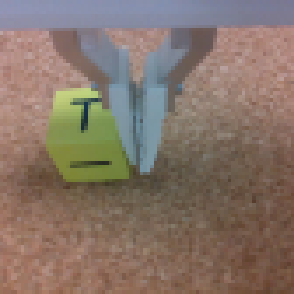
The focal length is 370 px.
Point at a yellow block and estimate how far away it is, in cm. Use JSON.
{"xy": [82, 141], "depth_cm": 17.4}
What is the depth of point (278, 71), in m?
0.24
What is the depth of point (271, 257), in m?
0.17
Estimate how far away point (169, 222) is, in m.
0.18
